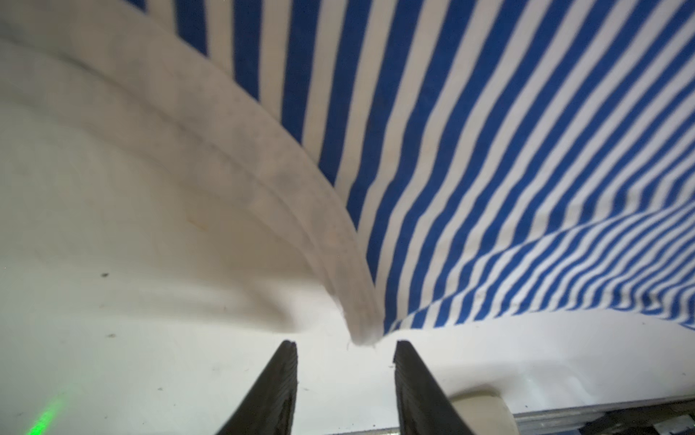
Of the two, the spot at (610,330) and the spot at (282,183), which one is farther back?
the spot at (610,330)
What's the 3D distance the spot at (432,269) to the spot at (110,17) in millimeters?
98 mm
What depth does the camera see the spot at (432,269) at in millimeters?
86 mm
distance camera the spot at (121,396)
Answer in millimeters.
114 mm
